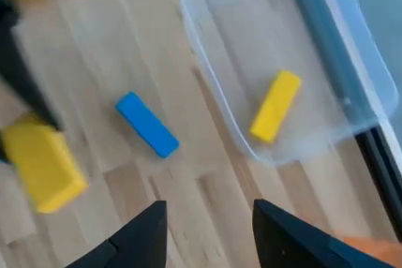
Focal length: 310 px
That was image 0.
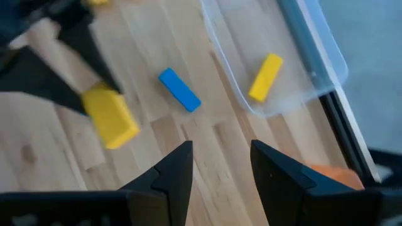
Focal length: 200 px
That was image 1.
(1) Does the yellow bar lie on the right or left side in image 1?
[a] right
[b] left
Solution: [a]
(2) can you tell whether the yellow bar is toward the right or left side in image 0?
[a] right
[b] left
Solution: [a]
